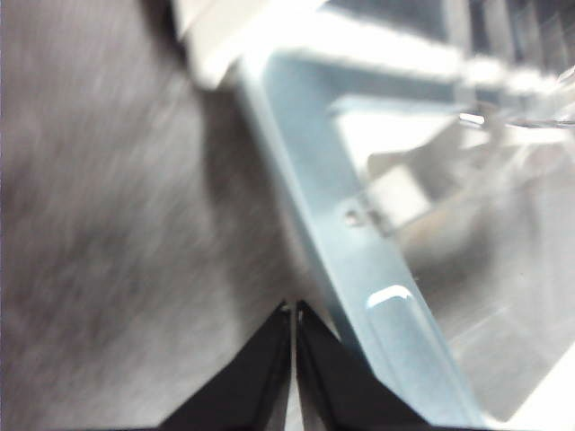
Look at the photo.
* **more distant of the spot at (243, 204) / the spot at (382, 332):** the spot at (243, 204)
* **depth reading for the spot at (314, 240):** 13 cm
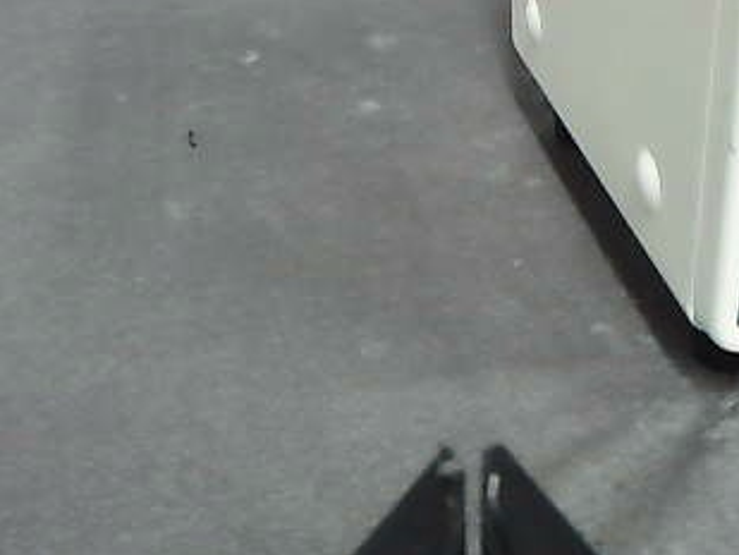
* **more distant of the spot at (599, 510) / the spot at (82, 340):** the spot at (82, 340)
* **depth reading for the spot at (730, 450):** 29 cm
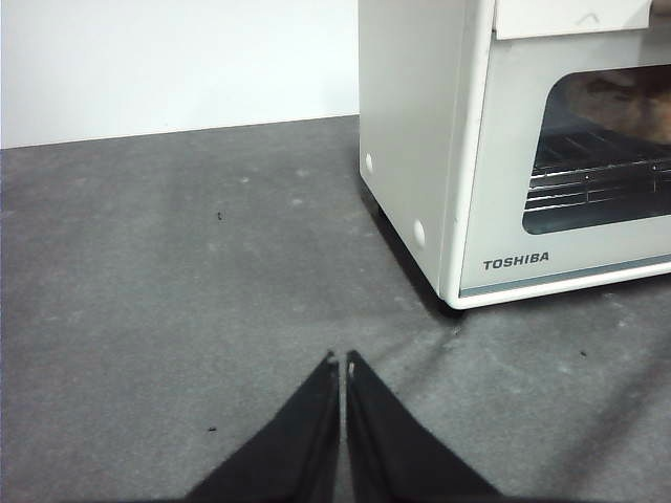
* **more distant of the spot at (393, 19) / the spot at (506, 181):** the spot at (393, 19)
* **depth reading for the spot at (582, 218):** 27 cm
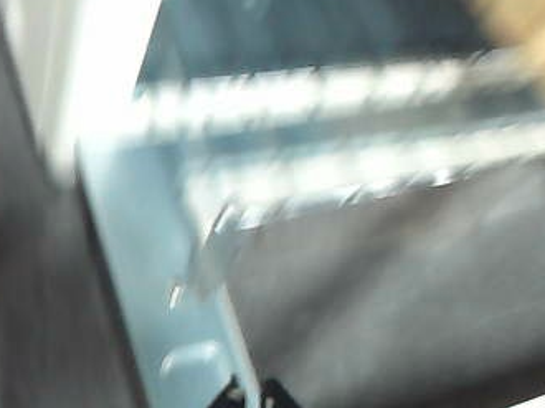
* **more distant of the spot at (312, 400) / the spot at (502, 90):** the spot at (502, 90)
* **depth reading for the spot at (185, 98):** 24 cm
